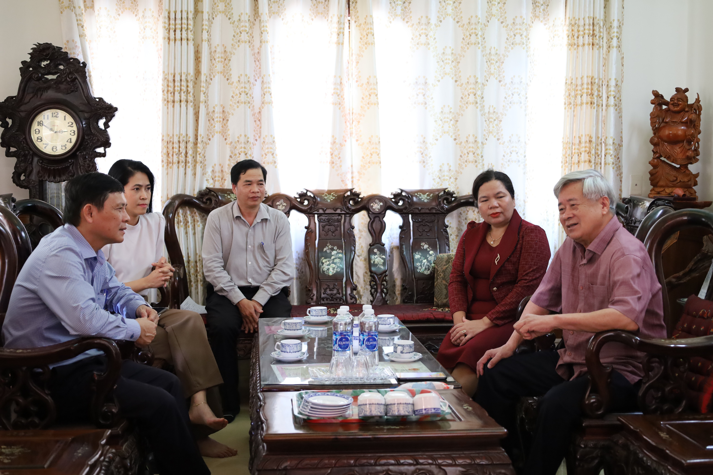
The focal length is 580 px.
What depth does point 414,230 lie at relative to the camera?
13.3ft

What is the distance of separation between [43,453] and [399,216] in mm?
3054

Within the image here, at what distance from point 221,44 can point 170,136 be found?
726 millimetres

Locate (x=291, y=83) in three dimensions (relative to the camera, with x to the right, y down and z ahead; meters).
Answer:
(-0.48, -1.13, 4.21)

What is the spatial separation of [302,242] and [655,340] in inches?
109

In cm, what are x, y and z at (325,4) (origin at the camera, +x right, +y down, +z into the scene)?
(-23, -170, 419)

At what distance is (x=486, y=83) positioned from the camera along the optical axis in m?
4.24

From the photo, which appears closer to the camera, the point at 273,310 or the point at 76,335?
the point at 76,335

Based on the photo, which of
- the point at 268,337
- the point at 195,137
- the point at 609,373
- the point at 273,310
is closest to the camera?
the point at 609,373

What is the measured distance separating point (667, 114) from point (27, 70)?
4180mm

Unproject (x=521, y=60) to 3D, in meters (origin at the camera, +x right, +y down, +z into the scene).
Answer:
(1.23, -1.32, 4.28)

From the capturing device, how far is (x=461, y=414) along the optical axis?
1631mm

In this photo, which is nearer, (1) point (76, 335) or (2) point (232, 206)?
(1) point (76, 335)

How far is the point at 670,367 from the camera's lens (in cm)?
184

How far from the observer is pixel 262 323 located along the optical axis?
2.82 metres

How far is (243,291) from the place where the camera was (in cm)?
351

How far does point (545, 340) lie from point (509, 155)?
2151mm

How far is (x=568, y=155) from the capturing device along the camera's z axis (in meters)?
4.29

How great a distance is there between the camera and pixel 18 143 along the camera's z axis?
3.47 m

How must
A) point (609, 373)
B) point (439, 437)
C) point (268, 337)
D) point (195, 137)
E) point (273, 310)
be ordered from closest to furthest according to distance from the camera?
point (439, 437)
point (609, 373)
point (268, 337)
point (273, 310)
point (195, 137)

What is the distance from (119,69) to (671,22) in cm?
408

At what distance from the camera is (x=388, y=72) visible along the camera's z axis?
4.25m

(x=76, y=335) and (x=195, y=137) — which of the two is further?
(x=195, y=137)
